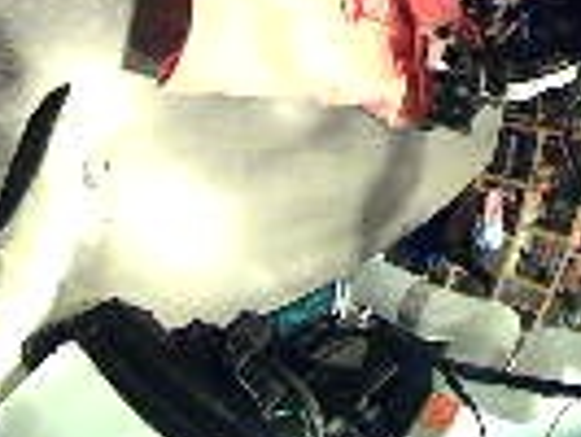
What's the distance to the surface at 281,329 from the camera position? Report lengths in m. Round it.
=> 0.59 m.
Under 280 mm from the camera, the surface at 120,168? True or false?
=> True.
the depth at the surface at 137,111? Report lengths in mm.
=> 198 mm.
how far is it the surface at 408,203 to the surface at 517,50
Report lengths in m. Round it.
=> 0.33 m.
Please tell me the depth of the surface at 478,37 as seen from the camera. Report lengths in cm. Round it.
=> 29 cm.
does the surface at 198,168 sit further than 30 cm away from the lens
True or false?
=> False.
